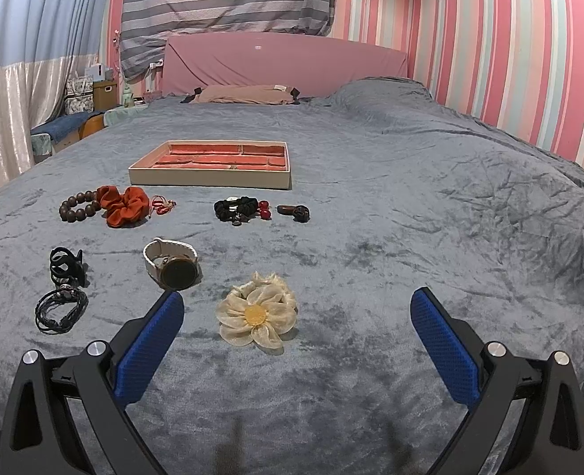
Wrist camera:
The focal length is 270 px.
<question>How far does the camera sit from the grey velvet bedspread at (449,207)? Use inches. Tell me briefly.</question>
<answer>About 18.7 in from the camera.</answer>
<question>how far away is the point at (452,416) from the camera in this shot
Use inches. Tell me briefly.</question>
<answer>Around 6.6 in.</answer>
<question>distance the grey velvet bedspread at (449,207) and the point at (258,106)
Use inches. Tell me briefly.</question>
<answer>About 52.3 in, straight-line.</answer>
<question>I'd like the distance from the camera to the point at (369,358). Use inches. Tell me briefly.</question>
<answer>About 9.1 in from the camera.</answer>
